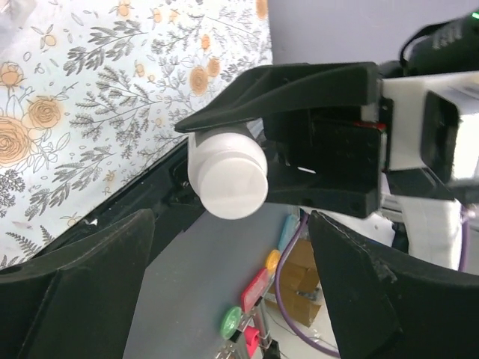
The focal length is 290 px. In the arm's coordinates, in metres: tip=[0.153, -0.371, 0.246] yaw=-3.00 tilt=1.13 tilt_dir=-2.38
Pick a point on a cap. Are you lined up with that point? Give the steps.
Cap: pixel (228, 178)
Going straight down, the gripper lands at: (17, 162)
Error right in the image ≈ 0.013 m
Error up in the image ≈ 0.015 m, ignoring height (the point only appears below the landing spot because of the viewpoint)
Image right, in the arm's axes = (cos(yaw), sin(yaw)) = (cos(-3.00), sin(-3.00)) = (-0.990, -0.141)
Image up, in the arm's axes = (-sin(yaw), cos(yaw)) = (0.141, -0.990)
Move = error right × image right + error up × image up = 0.013 × (-0.990, -0.141) + 0.015 × (0.141, -0.990) = (-0.011, -0.017) m
New position = tip + move = (0.153, -0.371) + (-0.011, -0.017) = (0.142, -0.388) m
Length of the move = √((-0.011)² + (-0.017)²) = 0.02025 m
Lined up (within 0.02 m)? 0.02025 ≥ 0.02, so no
